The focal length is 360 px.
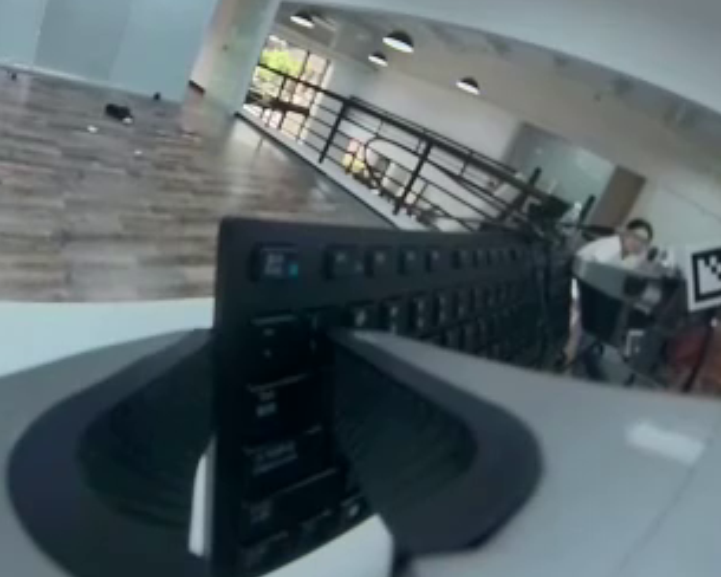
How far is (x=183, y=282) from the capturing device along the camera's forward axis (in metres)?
1.52

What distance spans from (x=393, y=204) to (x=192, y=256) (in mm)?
2696

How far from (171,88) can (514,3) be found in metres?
4.10

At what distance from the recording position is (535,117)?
576.5 centimetres

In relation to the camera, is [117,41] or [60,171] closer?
[60,171]

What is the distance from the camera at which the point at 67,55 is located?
2454 millimetres

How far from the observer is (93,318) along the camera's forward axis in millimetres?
336

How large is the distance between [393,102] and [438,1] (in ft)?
11.42

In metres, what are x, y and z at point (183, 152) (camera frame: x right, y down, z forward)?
(-1.491, -1.107, 2.617)

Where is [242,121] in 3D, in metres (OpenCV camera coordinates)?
(-1.623, -2.321, 4.463)

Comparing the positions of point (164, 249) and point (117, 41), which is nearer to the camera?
point (164, 249)

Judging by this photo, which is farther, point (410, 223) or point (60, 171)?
point (410, 223)

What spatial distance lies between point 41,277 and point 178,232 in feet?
2.65

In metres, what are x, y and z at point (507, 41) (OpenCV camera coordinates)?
(1.451, -2.050, 2.707)

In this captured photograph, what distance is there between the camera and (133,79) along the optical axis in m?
3.21

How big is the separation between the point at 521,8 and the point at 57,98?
4364mm

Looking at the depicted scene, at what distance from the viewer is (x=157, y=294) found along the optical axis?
1382 mm

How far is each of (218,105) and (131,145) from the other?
2.93 metres

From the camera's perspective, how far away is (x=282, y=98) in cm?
458.4

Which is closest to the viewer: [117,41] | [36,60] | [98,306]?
[98,306]

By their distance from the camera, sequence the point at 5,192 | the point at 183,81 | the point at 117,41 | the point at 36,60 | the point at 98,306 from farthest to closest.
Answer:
the point at 183,81 → the point at 117,41 → the point at 36,60 → the point at 5,192 → the point at 98,306

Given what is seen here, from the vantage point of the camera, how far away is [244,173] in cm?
289.0

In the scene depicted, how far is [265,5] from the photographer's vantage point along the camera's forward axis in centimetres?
379.1
